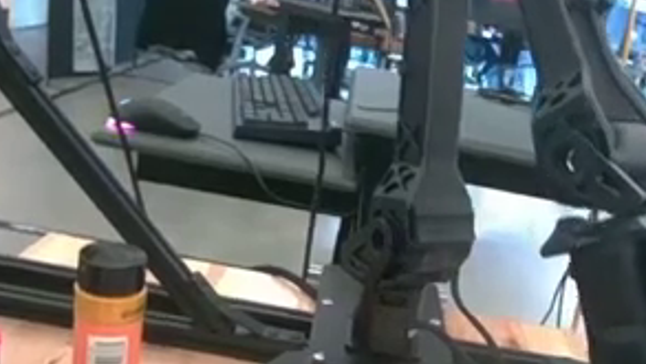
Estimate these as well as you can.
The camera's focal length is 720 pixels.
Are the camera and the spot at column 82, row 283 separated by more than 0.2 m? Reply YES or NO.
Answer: YES
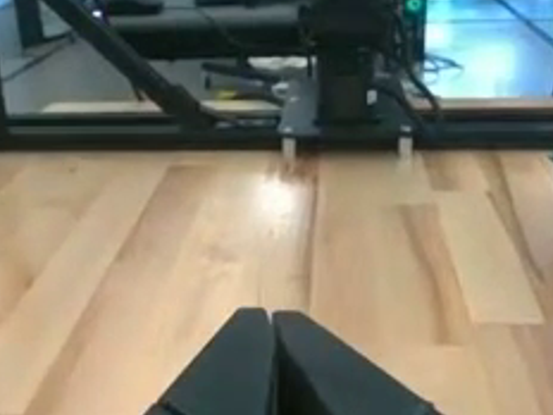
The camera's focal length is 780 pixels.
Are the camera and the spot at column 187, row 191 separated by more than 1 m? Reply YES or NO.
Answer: NO
